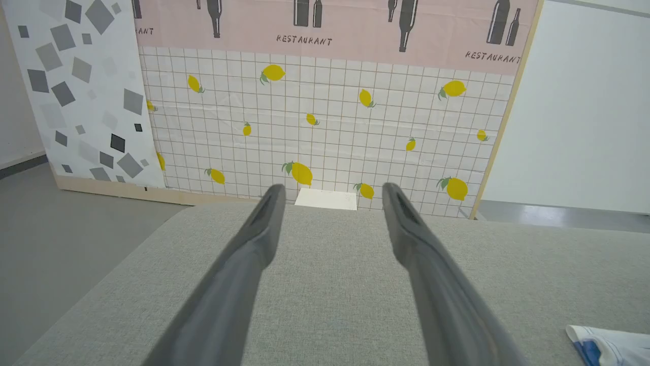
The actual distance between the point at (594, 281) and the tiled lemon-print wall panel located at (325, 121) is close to 74 centimeters.
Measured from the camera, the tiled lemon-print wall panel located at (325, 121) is 87 centimeters away.
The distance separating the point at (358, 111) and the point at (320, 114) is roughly 13 centimeters.
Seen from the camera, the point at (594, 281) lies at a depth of 30 centimeters.
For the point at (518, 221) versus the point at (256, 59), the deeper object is the point at (518, 221).
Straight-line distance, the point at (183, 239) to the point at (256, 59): 64 centimeters.
